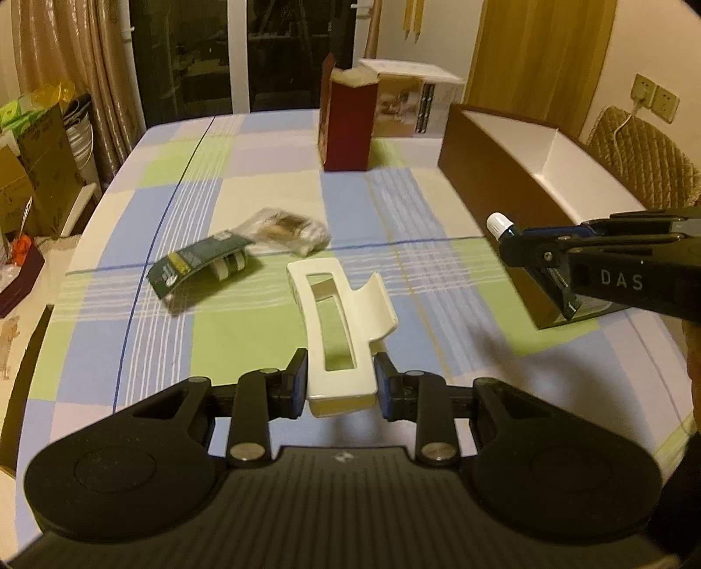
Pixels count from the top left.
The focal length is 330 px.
**Question:** What depth would a depth sensor at the camera report for the worktop near (x=272, y=184)?
A) 44.8 centimeters
B) 20.8 centimeters
**Answer:** A

**Question:** How far is the spot at pixel (x=158, y=256) from where the picture was taken?
A) 33.9 centimeters
B) 87.0 centimeters
C) 139.4 centimeters
D) 54.3 centimeters
**Answer:** A

**Question:** Could you check which is nearer to the camera, the dark green card pack near (x=201, y=254) or the spot at pixel (x=188, y=73)?
A) the spot at pixel (x=188, y=73)
B) the dark green card pack near (x=201, y=254)
**Answer:** B

**Question:** Give the depth of the spot at pixel (x=183, y=64) relative to the camera.
A) 221.7 centimeters
B) 136.4 centimeters
C) 360.4 centimeters
**Answer:** B

**Question:** Compare the depth of the spot at pixel (x=327, y=397) and the spot at pixel (x=493, y=374); which is closer to the camera?
A) the spot at pixel (x=327, y=397)
B) the spot at pixel (x=493, y=374)
**Answer:** A

**Question:** I want to know how far the spot at pixel (x=334, y=212) is from the camera.
A) 41.0 centimeters
B) 20.0 centimeters
C) 172.1 centimeters
D) 84.0 centimeters
**Answer:** A

**Question:** What depth does the camera see the spot at pixel (x=312, y=202) at?
A) 5.1 centimeters
B) 42.3 centimeters
C) 20.9 centimeters
D) 10.3 centimeters
**Answer:** B

